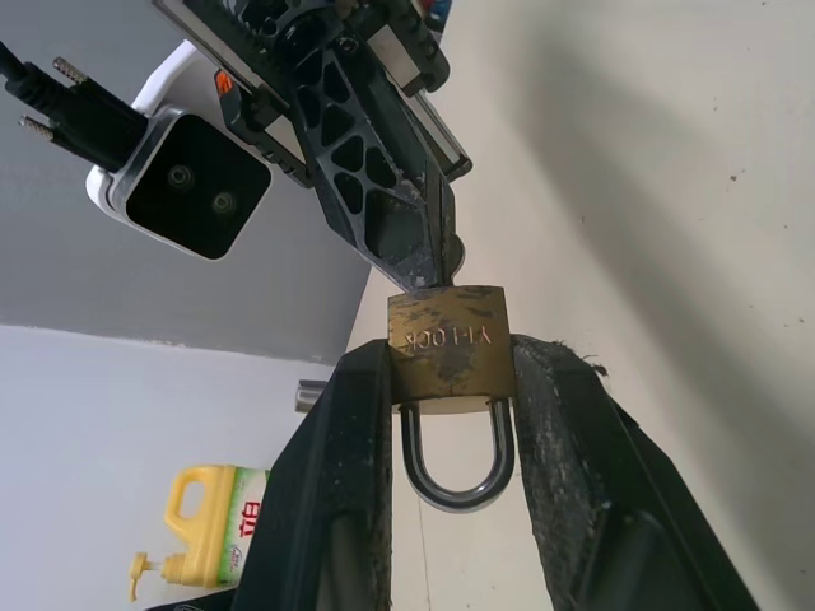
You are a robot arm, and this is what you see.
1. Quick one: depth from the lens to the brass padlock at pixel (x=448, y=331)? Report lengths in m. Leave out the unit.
0.096
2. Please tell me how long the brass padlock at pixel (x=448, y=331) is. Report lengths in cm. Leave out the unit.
4.4
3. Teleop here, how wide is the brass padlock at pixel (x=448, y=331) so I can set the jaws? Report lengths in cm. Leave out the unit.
2.1
